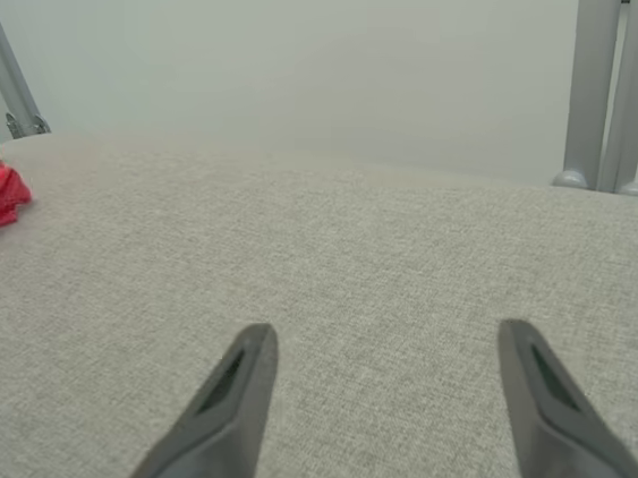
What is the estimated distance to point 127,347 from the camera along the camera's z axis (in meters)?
0.228

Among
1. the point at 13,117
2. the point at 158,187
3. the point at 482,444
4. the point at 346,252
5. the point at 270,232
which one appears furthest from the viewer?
the point at 13,117

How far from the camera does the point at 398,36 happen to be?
644mm

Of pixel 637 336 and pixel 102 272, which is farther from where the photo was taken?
pixel 102 272

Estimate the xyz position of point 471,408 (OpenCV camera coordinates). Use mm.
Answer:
(49, 54, 171)

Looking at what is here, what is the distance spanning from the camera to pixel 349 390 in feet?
0.612

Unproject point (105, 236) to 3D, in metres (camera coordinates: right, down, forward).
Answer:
(-0.116, -0.001, 0.320)

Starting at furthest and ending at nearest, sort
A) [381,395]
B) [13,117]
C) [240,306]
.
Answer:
[13,117], [240,306], [381,395]

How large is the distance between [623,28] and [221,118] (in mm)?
558

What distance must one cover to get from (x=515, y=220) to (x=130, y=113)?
2.760ft

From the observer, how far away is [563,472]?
0.074 metres

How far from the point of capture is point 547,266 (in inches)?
9.24

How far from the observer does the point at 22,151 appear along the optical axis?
51.3 centimetres

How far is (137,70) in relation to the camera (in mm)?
922

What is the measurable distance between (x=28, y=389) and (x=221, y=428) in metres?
0.168

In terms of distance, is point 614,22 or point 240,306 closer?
point 240,306

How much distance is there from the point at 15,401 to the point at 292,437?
0.369 ft

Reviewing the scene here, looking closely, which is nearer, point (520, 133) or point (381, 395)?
point (381, 395)

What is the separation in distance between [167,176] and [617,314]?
11.72 inches

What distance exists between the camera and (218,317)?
0.769 feet

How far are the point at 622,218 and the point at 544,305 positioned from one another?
0.096m

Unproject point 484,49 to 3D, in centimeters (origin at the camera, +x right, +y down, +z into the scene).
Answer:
(17.4, -19.8, 59.3)

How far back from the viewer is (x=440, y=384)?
182mm
